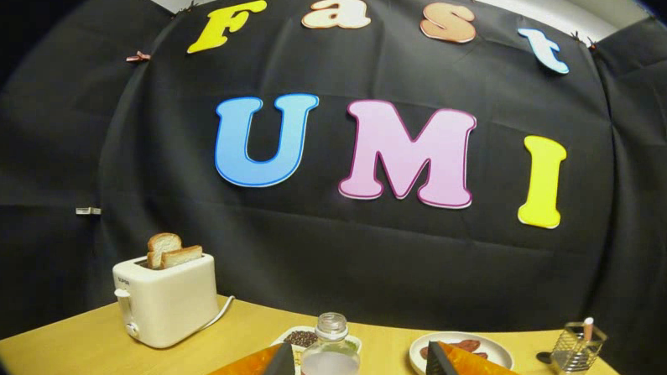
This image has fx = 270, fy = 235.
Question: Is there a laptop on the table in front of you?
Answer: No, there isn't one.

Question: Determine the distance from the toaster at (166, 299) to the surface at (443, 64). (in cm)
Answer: In the real scene, the toaster at (166, 299) and the surface at (443, 64) are separated by 94 cm, point to point.

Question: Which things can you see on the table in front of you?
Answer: Toaster with bread, clear bottle, plates of food, metal holder

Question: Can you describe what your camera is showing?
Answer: A tabletop with a white toaster holding bread, a clear bottle, plates of food and a metal holder stands before a black cloth decorated with colorful letters, with the orange tips of my gripper at the bottom.

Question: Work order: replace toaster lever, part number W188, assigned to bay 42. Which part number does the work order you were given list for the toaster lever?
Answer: The work order lists part number W188.

